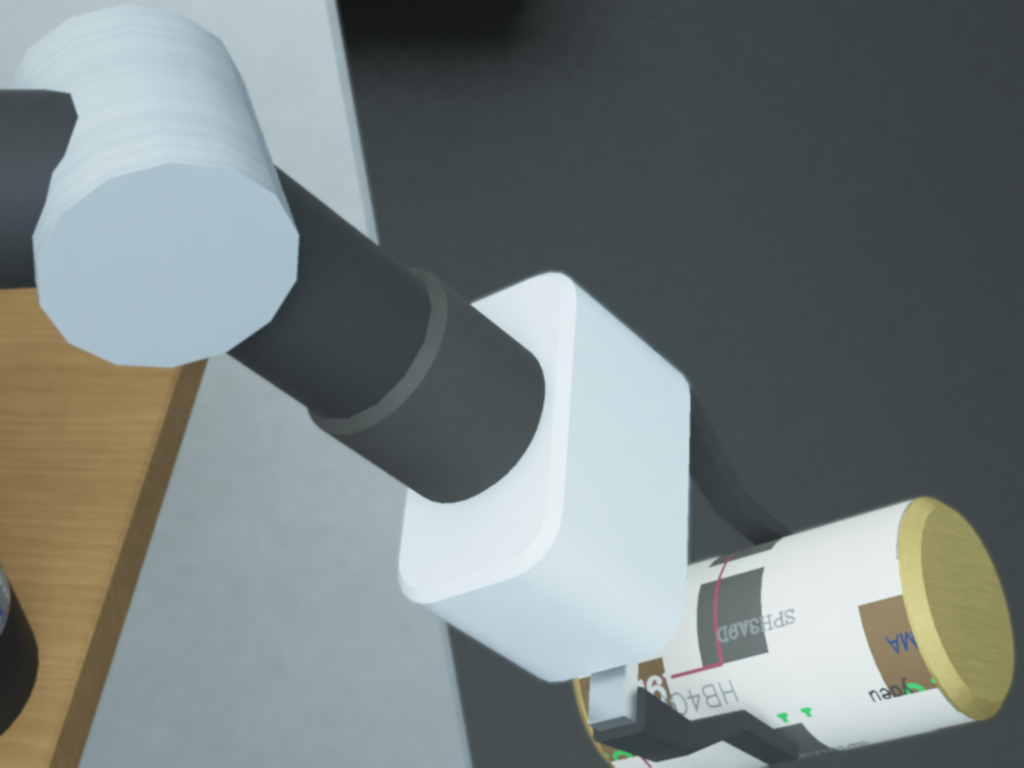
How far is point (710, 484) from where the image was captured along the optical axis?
54.2 cm

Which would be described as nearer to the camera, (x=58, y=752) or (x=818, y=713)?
(x=818, y=713)

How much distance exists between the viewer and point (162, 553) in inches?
55.42

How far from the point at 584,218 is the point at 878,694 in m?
1.783

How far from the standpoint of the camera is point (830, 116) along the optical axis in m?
2.360

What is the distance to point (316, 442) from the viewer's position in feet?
4.225

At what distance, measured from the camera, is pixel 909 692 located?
1.623ft

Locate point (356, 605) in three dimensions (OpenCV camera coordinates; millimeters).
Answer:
(-126, 179, 1430)

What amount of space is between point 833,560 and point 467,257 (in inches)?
68.20

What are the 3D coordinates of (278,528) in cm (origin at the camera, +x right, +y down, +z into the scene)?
(-18.1, 11.2, 136.7)

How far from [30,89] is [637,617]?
193 mm

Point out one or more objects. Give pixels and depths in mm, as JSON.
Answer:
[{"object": "can", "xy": [837, 637], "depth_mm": 500}]

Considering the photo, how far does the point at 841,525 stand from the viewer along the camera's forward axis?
0.523m

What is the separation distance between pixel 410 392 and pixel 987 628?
207mm

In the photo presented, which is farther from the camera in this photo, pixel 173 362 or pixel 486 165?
pixel 486 165

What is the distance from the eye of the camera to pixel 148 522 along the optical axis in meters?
0.761

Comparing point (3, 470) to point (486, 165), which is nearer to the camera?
point (3, 470)

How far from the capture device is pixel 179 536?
138.9 cm
